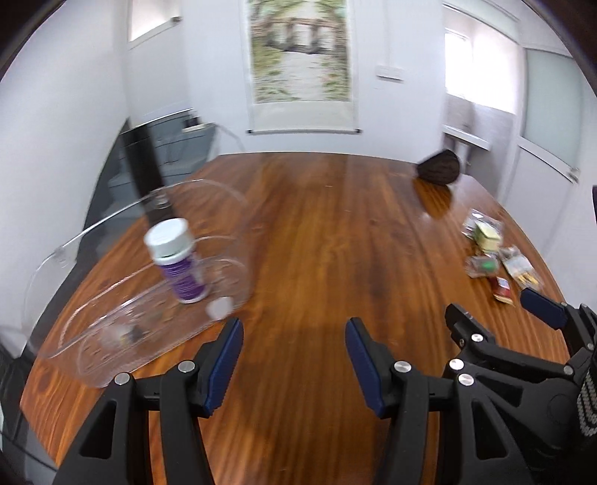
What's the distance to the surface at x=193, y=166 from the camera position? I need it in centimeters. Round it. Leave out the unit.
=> 134
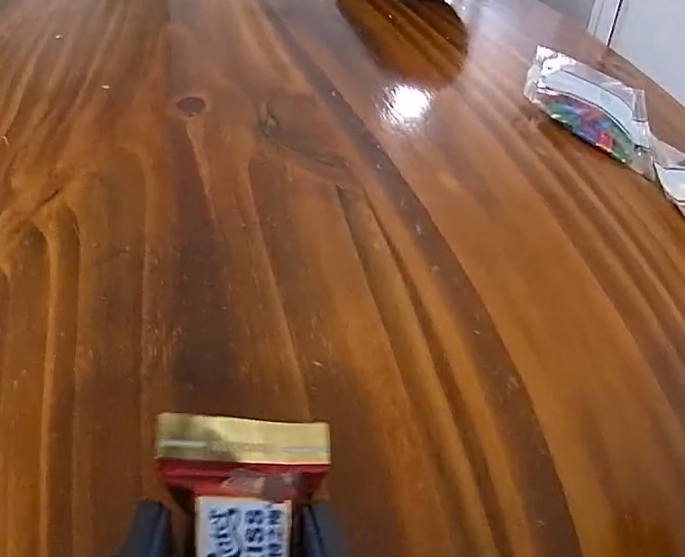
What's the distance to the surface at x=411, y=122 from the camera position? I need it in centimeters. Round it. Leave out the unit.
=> 28
